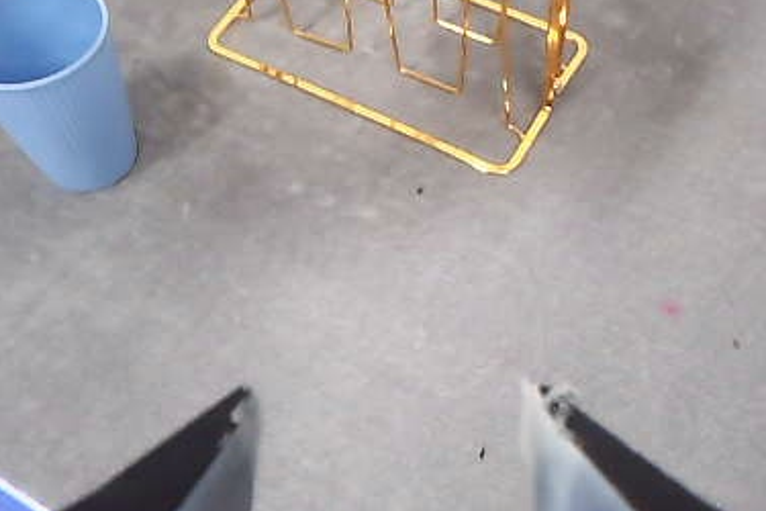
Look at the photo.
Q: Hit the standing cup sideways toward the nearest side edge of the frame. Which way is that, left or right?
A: Left
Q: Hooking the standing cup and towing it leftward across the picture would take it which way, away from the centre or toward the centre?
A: Away from the centre
